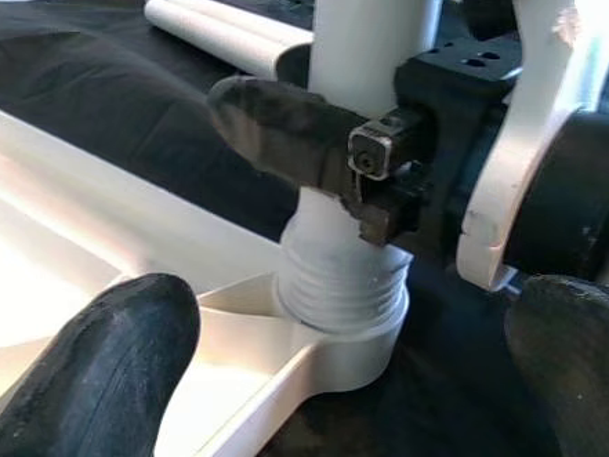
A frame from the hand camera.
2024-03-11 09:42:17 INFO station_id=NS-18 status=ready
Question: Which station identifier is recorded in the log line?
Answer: NS-18

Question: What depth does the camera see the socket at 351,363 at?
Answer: 20.1 centimeters

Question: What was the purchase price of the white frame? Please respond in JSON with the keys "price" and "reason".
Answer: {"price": null, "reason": "The price cannot be determined from the photo."}

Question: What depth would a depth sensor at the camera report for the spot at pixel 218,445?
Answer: 16.1 centimeters

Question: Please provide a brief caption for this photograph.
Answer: White tube in a frame's corner

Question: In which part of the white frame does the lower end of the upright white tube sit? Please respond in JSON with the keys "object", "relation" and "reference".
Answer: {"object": "upright white tube", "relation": "in", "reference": "round corner holder of the white frame"}

